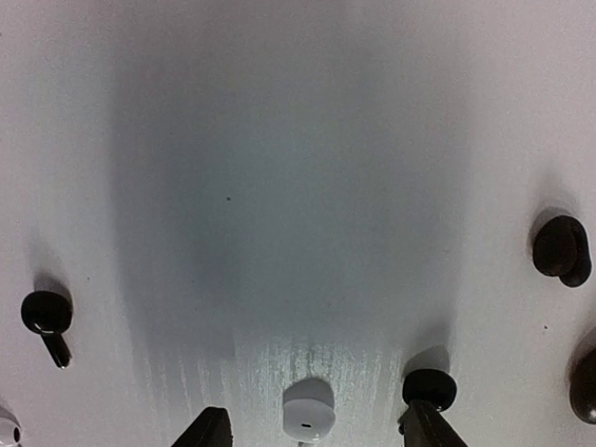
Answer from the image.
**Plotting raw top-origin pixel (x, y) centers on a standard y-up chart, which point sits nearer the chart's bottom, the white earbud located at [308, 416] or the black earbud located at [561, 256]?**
the black earbud

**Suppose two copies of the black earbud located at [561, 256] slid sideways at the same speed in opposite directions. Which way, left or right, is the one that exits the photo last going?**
left

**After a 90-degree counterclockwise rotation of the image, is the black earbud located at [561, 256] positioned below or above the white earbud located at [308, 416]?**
above

